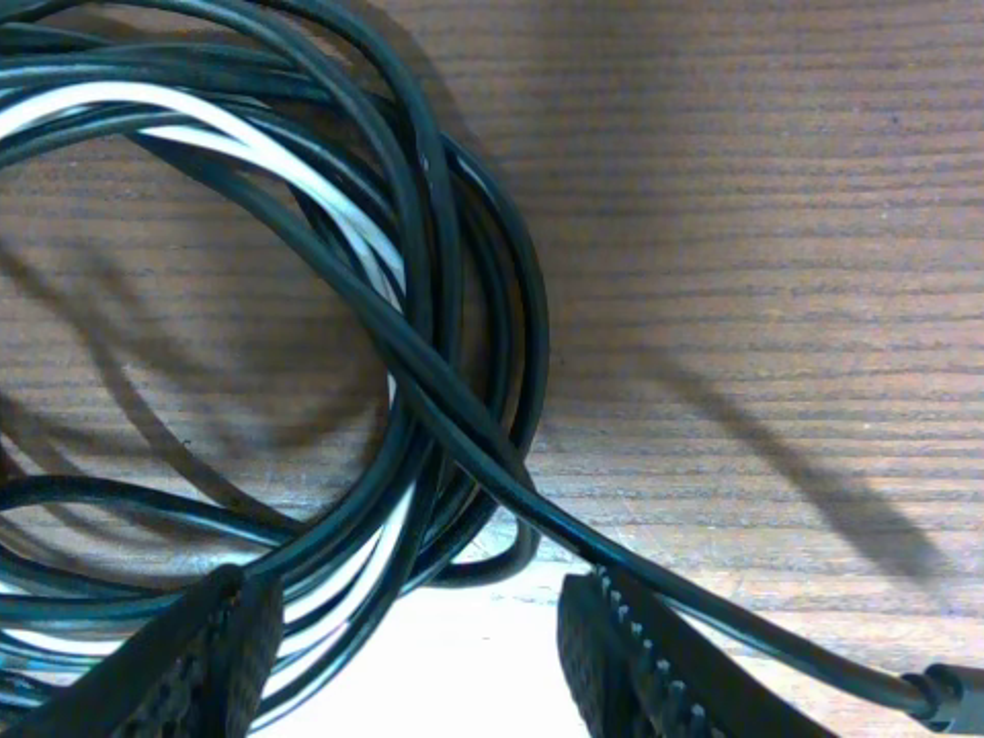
[request] robot gripper, avoid the small plug seen at (962, 695): which vertical image direction?
[reply] up
[request] left or right: the small plug seen at (962, 695) position relative to gripper in the image?
[reply] right
[request] Would the gripper fingertips overshoot the small plug seen at (962, 695) given a forward move of 30 mm? Answer yes or no.
[reply] yes
